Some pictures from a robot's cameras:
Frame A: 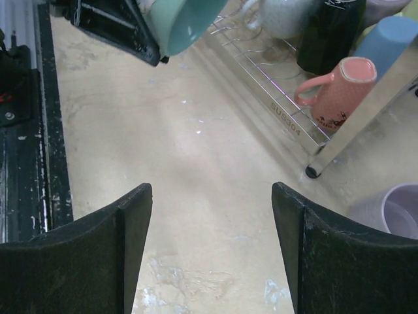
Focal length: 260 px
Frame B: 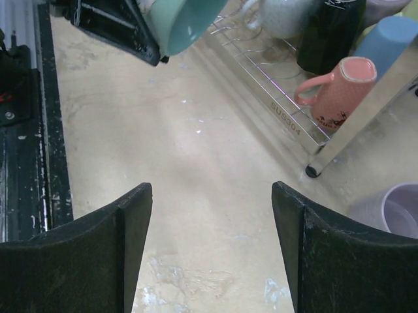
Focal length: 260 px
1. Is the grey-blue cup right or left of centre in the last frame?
right
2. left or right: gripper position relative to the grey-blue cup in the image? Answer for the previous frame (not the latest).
left
